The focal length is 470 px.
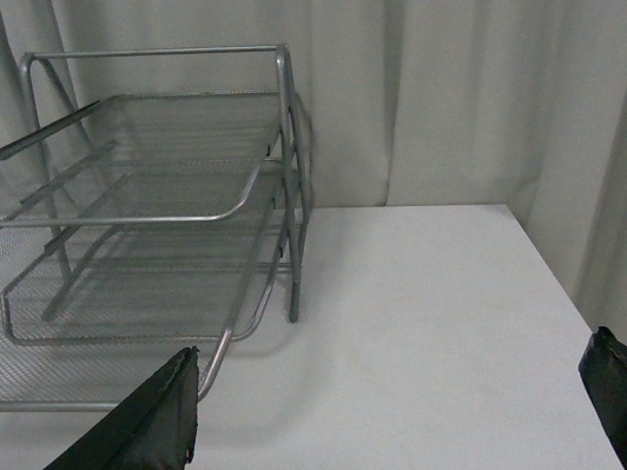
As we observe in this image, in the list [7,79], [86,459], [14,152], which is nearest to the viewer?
[86,459]

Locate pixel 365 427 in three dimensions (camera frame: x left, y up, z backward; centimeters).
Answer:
(-4.5, -16.4, -39.4)

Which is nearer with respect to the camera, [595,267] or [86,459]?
[86,459]

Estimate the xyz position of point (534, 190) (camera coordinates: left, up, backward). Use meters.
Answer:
(-0.342, 0.069, -0.712)

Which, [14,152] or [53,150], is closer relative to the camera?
[14,152]

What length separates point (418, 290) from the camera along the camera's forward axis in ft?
1.83

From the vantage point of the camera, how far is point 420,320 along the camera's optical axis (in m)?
0.51

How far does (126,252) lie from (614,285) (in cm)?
74.9

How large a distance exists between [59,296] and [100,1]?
14.73 inches

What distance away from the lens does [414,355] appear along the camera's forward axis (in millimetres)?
465

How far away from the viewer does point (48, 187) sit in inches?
20.23

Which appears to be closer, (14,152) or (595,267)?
(14,152)

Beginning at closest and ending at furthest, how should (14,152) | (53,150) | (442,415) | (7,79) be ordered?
(442,415)
(14,152)
(53,150)
(7,79)

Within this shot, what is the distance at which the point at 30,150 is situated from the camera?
51.3cm

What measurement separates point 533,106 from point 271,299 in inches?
17.65

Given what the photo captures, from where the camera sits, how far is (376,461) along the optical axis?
0.37 metres

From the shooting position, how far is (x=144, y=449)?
7.7cm

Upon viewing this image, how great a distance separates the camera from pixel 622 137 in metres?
0.64

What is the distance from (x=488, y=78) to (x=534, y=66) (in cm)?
6.2

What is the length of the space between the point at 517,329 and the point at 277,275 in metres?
0.29

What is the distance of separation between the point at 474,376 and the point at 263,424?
0.20m

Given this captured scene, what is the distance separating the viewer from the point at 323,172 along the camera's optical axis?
717 mm

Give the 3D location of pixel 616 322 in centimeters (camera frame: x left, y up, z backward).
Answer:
(-49.9, -14.3, -74.2)
